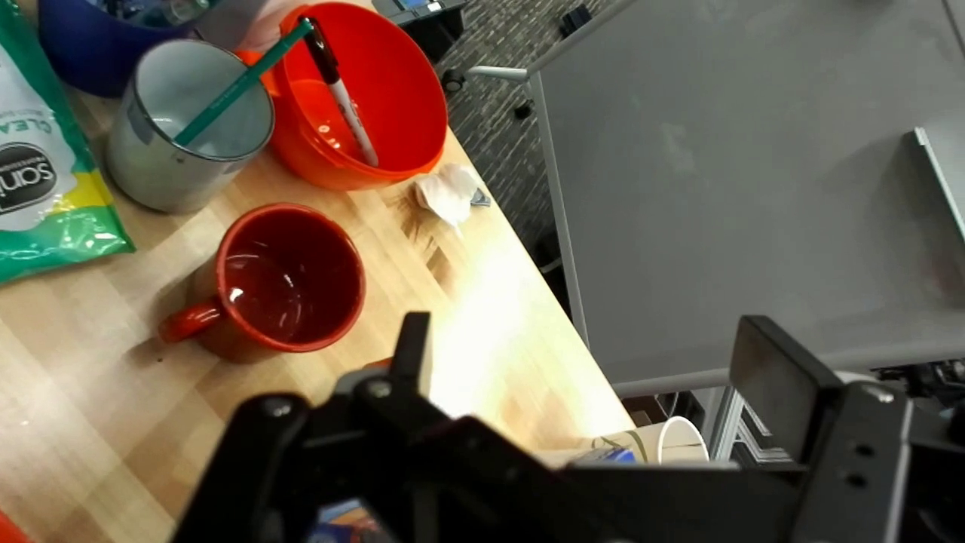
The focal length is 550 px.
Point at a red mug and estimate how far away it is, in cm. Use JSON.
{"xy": [276, 291], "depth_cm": 39.5}
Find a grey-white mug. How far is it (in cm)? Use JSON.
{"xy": [172, 176], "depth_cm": 31.6}
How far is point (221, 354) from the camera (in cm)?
35.4
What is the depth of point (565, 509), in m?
0.07
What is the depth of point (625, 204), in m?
1.74
